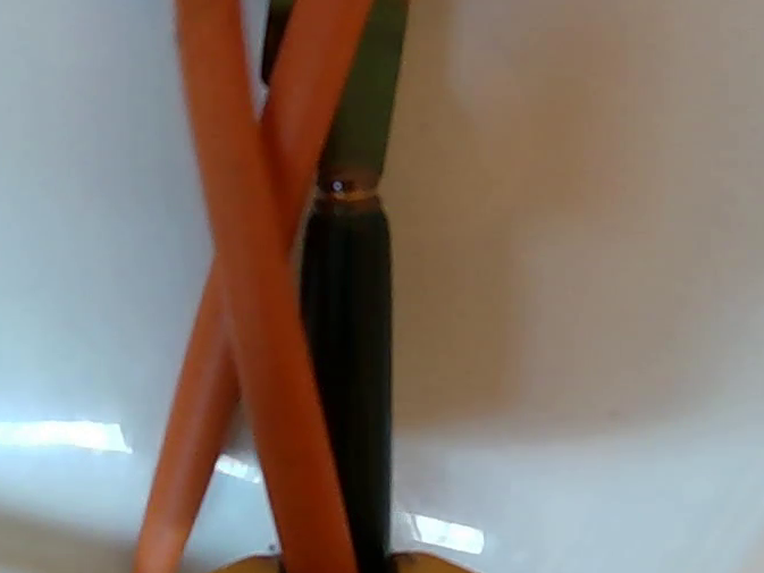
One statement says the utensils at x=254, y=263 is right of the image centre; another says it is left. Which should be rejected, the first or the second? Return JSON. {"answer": "the first"}
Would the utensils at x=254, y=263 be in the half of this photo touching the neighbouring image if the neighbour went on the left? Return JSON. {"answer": "yes"}
